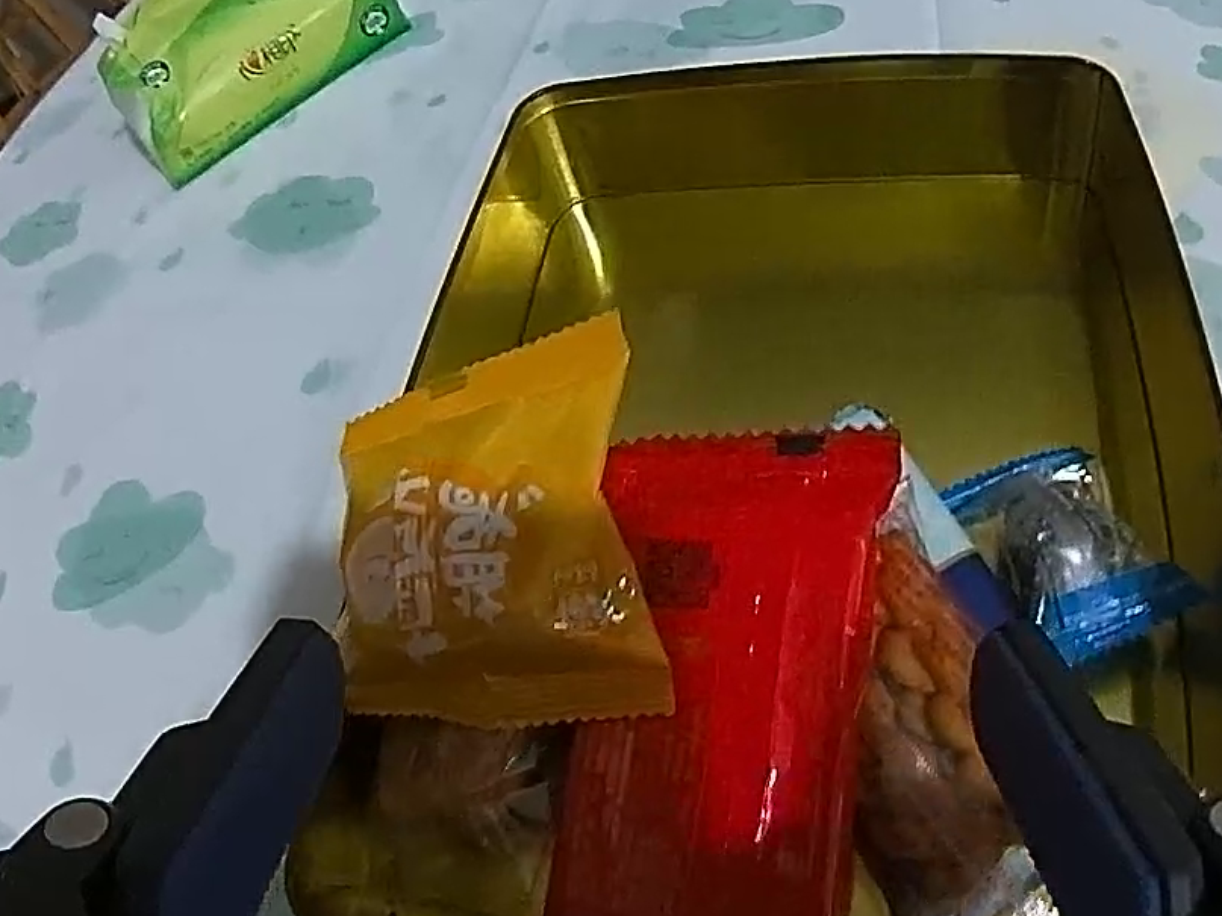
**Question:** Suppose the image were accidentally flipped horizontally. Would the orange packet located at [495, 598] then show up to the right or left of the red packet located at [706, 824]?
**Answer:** Right.

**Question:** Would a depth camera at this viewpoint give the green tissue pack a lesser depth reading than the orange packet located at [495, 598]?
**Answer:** No.

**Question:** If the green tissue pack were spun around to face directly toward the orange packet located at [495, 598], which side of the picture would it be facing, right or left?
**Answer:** Right.

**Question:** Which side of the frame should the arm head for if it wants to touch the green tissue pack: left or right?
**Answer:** Left.

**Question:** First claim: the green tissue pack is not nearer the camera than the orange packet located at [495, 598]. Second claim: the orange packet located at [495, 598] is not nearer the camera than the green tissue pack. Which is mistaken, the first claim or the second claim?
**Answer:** The second claim.

